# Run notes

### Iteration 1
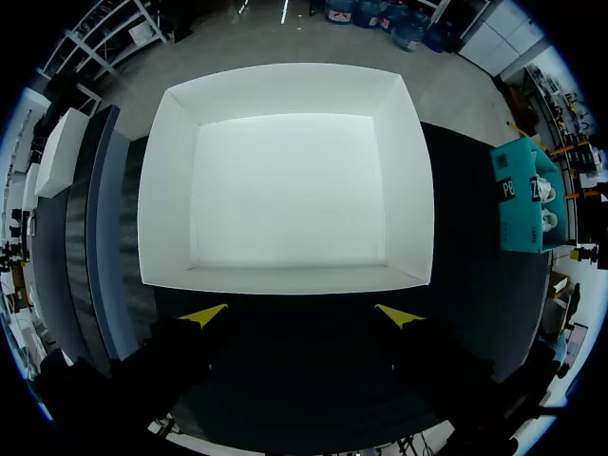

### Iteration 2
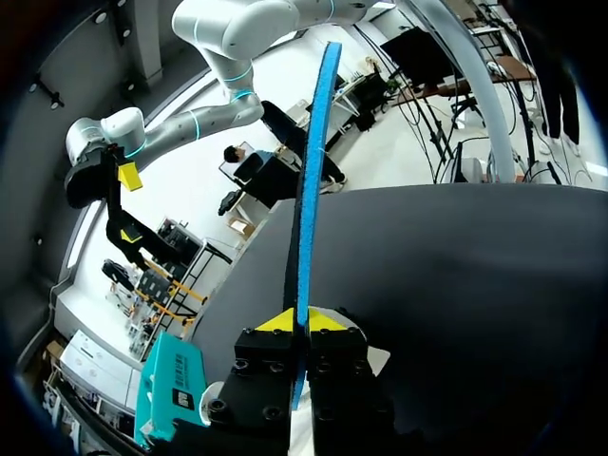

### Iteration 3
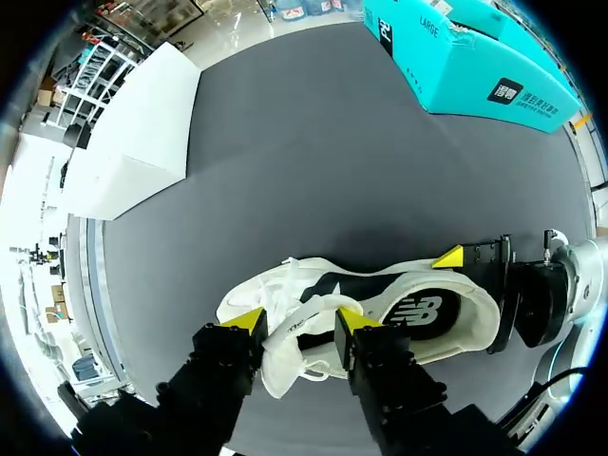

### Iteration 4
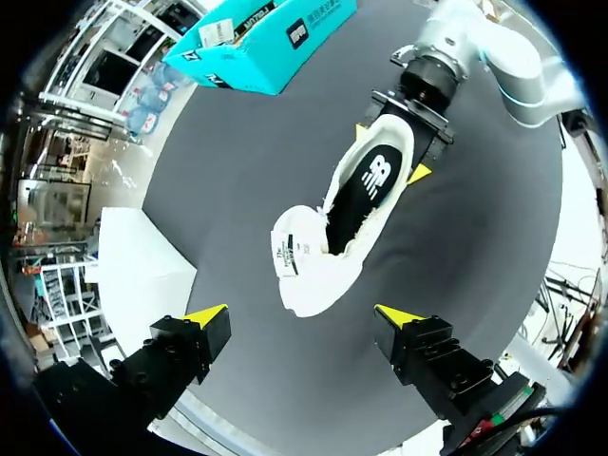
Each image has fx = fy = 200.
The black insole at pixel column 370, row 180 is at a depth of 0.252 meters.
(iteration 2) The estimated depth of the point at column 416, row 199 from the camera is 0.320 meters.
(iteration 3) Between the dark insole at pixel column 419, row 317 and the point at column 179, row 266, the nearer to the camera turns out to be the dark insole at pixel column 419, row 317.
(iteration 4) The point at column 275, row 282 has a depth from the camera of 0.332 meters.
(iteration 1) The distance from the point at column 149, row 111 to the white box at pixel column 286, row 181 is 0.446 meters.
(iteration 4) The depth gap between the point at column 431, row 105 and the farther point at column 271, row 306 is 0.154 meters.
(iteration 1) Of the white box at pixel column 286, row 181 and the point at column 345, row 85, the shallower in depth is the point at column 345, row 85.
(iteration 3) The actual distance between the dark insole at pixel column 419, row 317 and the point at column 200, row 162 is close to 0.374 meters.
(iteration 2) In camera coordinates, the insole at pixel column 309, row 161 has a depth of 0.070 meters.
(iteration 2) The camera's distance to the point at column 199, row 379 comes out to 0.402 meters.
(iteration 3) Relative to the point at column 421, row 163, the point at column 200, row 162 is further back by 0.085 meters.
